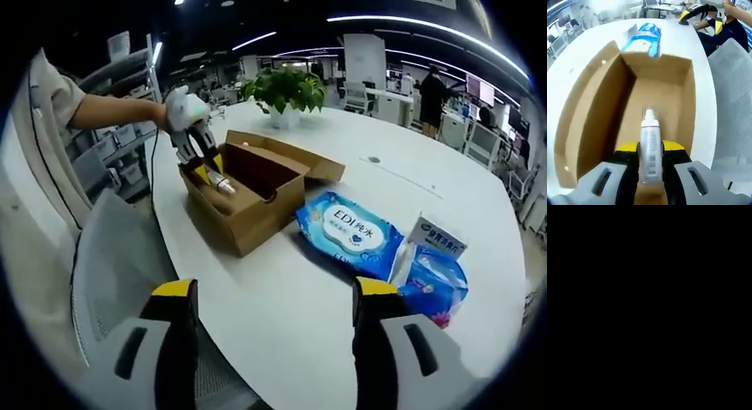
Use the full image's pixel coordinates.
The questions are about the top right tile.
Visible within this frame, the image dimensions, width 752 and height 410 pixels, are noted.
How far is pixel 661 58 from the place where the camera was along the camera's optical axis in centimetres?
16.5

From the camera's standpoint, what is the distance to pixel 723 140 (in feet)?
0.570

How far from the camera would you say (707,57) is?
0.297 metres

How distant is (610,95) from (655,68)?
0.115 metres

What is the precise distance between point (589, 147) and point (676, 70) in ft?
0.758

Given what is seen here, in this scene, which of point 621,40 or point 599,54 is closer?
point 599,54

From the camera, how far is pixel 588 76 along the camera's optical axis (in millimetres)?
237

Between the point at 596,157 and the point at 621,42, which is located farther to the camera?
the point at 621,42

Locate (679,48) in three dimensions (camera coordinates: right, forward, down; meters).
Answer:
(0.125, 0.309, -0.222)

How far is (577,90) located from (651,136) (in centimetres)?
25.4

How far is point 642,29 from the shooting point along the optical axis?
0.971 feet

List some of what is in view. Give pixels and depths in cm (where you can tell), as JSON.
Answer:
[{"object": "blue wipes pack", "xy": [645, 38], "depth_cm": 28.4}, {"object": "white table", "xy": [574, 55]}, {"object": "white spray bottle", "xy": [650, 149], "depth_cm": 9.8}, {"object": "open shoe box", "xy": [602, 98], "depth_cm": 14.6}, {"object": "grey mesh chair", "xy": [743, 115]}]

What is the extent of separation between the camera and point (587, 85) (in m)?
0.228

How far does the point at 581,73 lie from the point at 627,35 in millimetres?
248

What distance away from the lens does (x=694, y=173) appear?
0.145 ft

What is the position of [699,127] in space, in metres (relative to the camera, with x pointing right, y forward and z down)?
(0.119, 0.187, 0.060)

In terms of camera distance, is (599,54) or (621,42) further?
(621,42)

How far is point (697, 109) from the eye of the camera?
0.676ft
